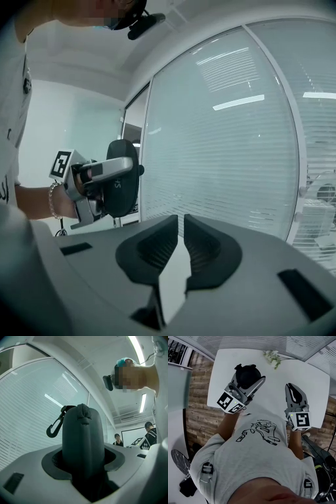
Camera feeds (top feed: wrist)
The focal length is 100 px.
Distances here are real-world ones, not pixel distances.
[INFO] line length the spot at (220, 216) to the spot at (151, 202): 56.9 cm
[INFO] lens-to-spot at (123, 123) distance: 167.3 cm
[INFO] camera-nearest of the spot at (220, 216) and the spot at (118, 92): The spot at (220, 216)
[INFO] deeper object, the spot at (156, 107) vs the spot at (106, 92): The spot at (106, 92)
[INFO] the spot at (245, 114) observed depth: 33.0 cm
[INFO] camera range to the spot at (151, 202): 82.0 cm
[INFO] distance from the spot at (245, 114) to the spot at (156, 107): 76.2 cm
